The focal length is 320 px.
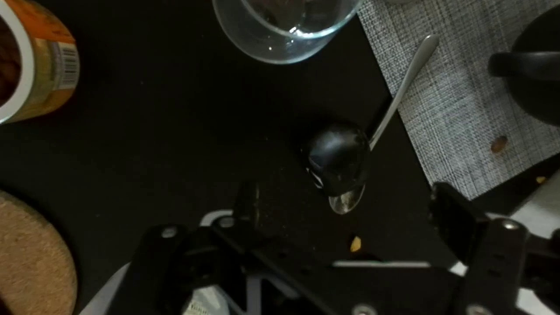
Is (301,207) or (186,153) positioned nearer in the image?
(186,153)

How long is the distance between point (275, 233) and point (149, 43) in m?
0.194

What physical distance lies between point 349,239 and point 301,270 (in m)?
0.246

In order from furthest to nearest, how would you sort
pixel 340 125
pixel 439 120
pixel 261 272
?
pixel 439 120, pixel 340 125, pixel 261 272

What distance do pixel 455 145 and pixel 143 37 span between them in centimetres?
29.0

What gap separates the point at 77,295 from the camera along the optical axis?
28.3 cm

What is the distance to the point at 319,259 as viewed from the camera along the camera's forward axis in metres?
0.318

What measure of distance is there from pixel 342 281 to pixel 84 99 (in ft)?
0.817

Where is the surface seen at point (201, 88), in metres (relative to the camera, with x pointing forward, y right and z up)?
(0.259, -0.065, 0.057)

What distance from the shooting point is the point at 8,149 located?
0.246 metres

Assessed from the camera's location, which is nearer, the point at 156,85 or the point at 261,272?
the point at 261,272

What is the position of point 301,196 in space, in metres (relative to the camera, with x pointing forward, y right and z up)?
(0.297, 0.018, -0.035)

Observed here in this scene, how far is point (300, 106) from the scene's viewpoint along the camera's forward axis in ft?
0.907

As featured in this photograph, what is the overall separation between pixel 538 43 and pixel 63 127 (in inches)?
15.25

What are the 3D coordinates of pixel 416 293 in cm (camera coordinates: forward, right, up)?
(8.6, 3.6, -3.6)

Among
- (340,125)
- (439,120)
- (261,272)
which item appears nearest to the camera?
(261,272)

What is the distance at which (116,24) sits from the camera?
238 mm

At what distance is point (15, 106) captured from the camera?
18.6 centimetres

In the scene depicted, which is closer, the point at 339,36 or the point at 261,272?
the point at 261,272

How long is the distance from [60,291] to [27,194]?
86mm

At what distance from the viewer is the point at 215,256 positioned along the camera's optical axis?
0.370 ft

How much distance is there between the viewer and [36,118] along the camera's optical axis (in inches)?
9.64

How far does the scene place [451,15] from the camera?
27.8 cm
